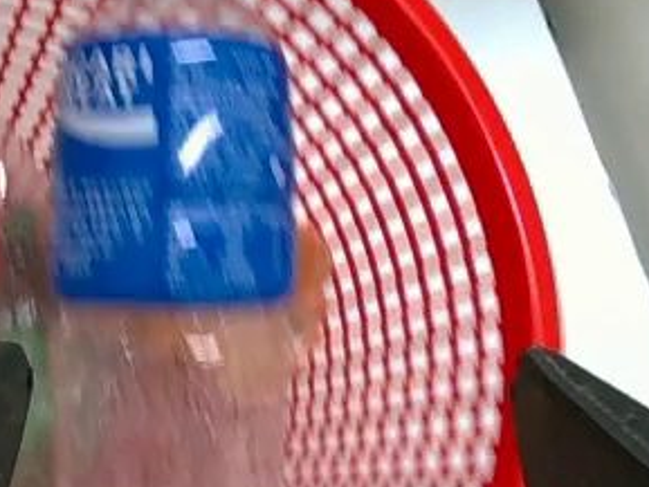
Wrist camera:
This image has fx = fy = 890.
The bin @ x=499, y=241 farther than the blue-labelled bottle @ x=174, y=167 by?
0.080 m.
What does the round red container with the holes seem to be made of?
Red plastic
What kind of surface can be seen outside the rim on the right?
A plain white surface
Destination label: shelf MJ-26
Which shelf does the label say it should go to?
Shelf MJ-26
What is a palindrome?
A palindrome is a word or phrase that reads the same forwards and backwards, such as "level".
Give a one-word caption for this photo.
Basket
